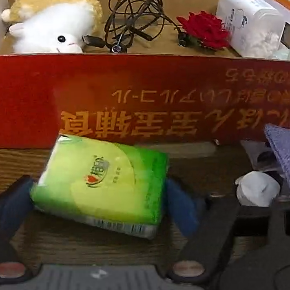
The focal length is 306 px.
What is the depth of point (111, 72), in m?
0.16
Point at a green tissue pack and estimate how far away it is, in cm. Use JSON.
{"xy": [102, 185], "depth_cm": 14.0}
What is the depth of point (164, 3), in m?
0.35
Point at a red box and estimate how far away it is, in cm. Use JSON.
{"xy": [29, 101], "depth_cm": 16.6}
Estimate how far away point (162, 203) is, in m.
0.14
